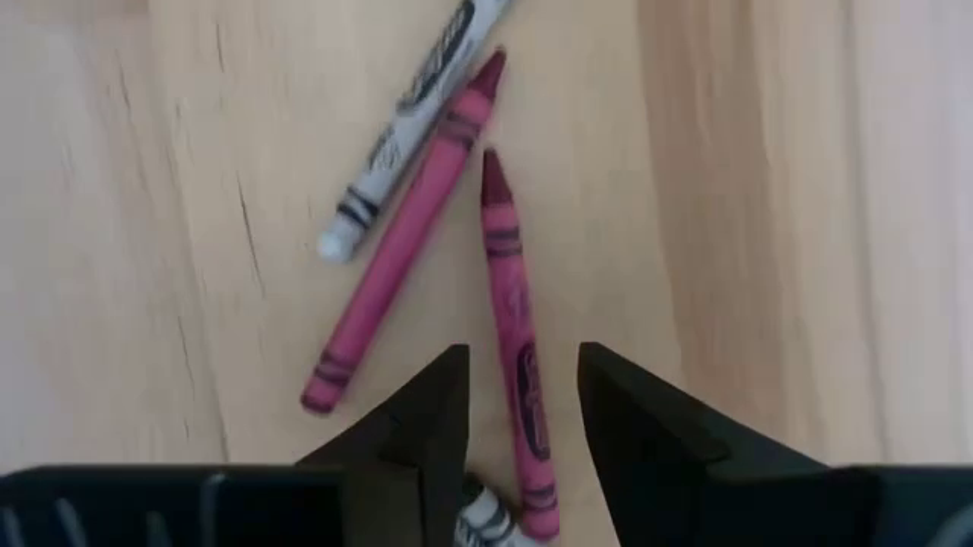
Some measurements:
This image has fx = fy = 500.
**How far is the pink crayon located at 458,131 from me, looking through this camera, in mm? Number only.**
108

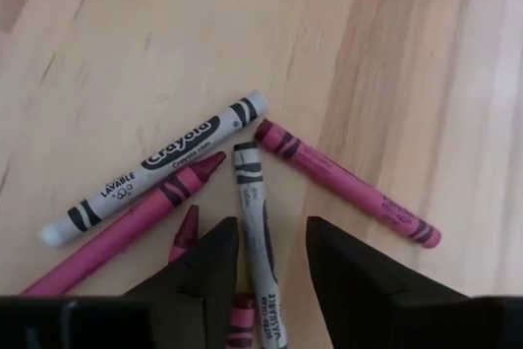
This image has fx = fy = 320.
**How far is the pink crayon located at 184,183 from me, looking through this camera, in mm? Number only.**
98

